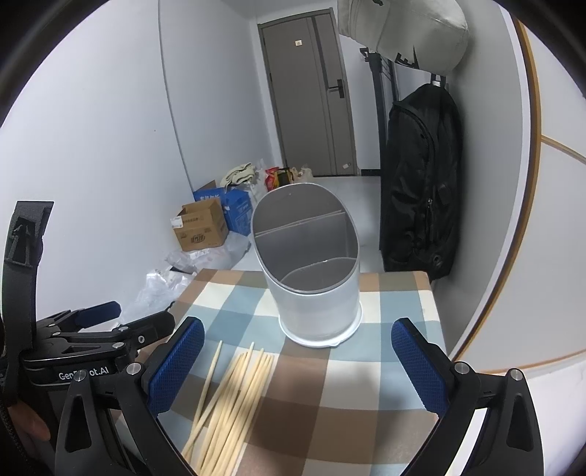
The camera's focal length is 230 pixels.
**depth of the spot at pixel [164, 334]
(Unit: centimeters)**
Close to 13 cm.

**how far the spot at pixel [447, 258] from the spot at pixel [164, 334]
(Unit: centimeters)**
49 cm

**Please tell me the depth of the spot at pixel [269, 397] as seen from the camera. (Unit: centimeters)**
Roughly 22 cm from the viewpoint.

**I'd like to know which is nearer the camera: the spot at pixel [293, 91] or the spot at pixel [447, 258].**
the spot at pixel [447, 258]

